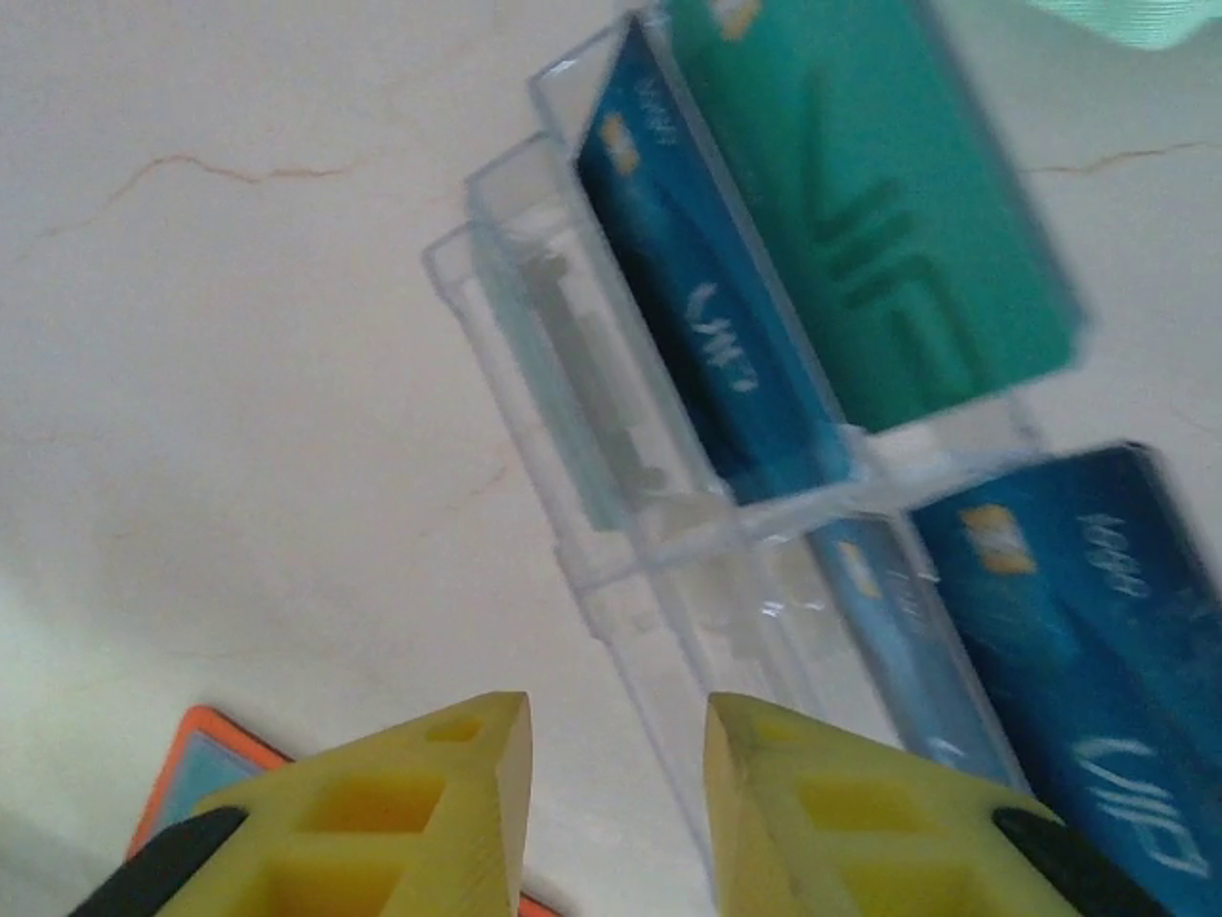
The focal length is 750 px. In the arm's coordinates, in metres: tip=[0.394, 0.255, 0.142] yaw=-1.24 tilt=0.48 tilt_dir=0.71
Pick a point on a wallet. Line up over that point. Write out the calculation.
Wallet: at (172, 765)
Spot straight below the gripper: (700, 566)
Offset right in the picture ≈ -0.181 m
Offset up in the picture ≈ -0.075 m
Picture right, in the arm's axes = (cos(yaw), sin(yaw)) = (cos(-1.24), sin(-1.24)) = (0.325, -0.946)
Picture up, in the arm's axes = (-sin(yaw), cos(yaw)) = (0.946, 0.325)
Move = offset right × picture right + offset up × picture up = -0.181 × (0.325, -0.946) + (-0.075) × (0.946, 0.325) = (-0.130, 0.147) m
Goal = tip + move = (0.394, 0.255) + (-0.130, 0.147) = (0.264, 0.402) m
Distance to move = √((-0.130)² + 0.147²) = 0.196 m
Already lined up (within 0.02 m)? 0.196 ≥ 0.02, so no
